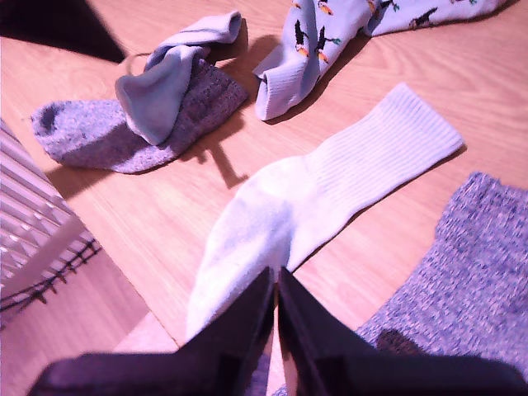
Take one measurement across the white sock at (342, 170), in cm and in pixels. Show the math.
True span ≈ 20.2 cm
Opposite edges: (196, 279), (429, 107)
Span in pixels = √((429 - 196)² + (279 - 107)²) = 290 px
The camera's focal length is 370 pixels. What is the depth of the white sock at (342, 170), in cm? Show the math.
Distance = focal length · true span / span in pixels = 370 · 20.2 / 290 = 25.8 cm
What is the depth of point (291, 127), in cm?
31.7
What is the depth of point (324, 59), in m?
0.32
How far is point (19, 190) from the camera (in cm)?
107.7
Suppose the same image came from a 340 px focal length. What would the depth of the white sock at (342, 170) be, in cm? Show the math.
Distance = focal length · true span / span in pixels = 340 · 20.2 / 290 = 23.7 cm
